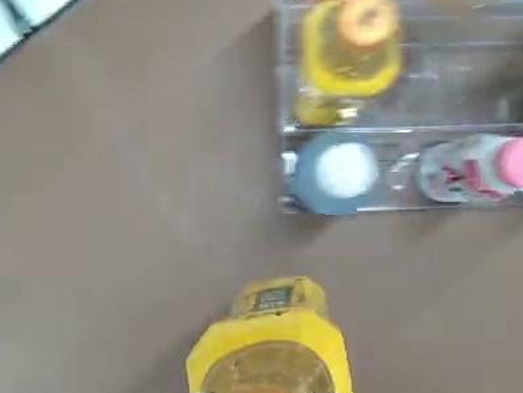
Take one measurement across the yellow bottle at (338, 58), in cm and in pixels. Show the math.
True span ≈ 6.3 cm
Endpoints: (302, 58), (400, 58)
Span in pixels = 400 - 302 = 98 px
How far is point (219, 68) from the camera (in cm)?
57.2
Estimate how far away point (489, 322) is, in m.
0.613
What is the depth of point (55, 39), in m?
0.562
